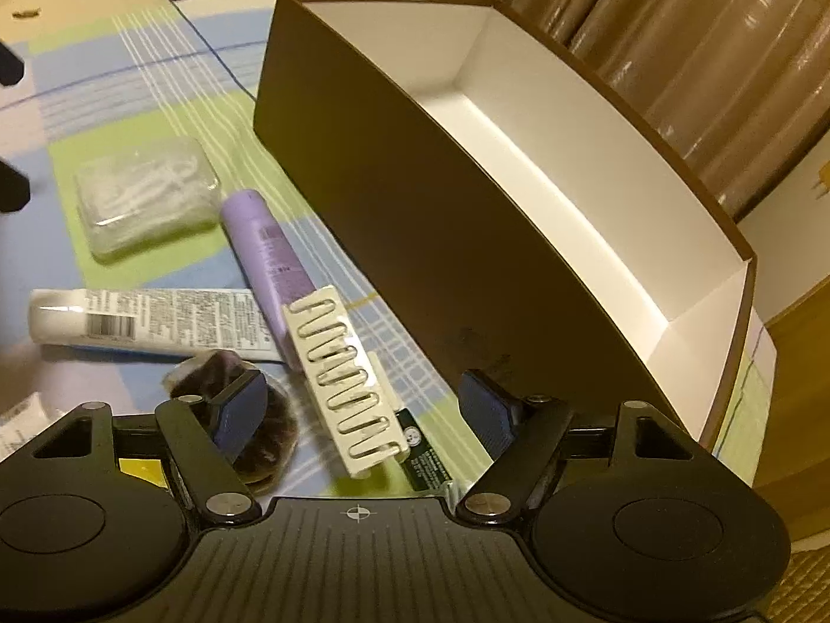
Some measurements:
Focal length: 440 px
**Question:** If a sorter got both items wrong, which would it have put in the 'small' bin: the white comb-like strip or the box located at (541, 242)?
A. the box
B. the white comb-like strip
**Answer:** A

**Question:** Which would you need a smaller bag to carry, the white comb-like strip or the box located at (541, 242)?
A. the box
B. the white comb-like strip
**Answer:** B

